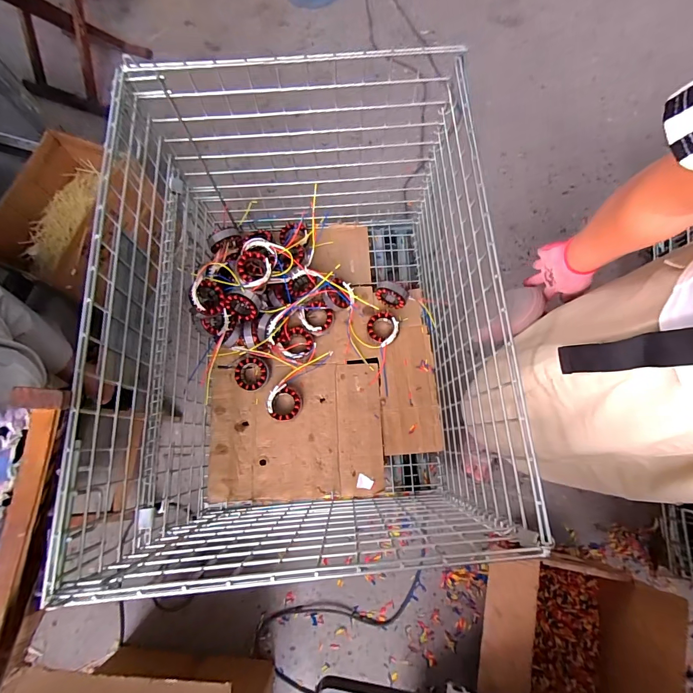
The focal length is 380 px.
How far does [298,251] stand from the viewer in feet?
3.21

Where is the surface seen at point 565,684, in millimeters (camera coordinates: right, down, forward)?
(536, 829, 919)

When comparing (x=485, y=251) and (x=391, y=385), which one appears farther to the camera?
(x=391, y=385)

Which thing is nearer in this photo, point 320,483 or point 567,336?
point 567,336

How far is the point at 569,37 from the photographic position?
1404mm

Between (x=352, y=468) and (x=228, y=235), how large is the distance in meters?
0.68

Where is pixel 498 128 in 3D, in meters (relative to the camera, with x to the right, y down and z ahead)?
(0.531, -0.761, 1.308)

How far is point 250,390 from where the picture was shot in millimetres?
946

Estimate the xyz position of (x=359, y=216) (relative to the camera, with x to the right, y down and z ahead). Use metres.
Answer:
(0.035, -0.362, 1.044)

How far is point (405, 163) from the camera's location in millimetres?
865

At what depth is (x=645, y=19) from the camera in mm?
1418

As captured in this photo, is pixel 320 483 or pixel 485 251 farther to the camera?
pixel 320 483

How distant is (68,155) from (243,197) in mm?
514

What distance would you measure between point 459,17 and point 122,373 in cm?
171.3

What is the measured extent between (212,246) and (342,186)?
0.37 metres

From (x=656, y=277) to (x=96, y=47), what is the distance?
5.863ft

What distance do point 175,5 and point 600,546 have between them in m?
2.27

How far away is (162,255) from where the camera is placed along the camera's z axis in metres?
0.79

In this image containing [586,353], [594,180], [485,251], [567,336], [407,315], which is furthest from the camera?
[594,180]

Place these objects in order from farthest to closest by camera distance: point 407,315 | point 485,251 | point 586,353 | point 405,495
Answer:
point 407,315
point 405,495
point 485,251
point 586,353

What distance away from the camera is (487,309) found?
1.906 ft

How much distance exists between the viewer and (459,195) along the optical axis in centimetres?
66.8

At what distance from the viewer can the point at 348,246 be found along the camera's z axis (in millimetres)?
1075
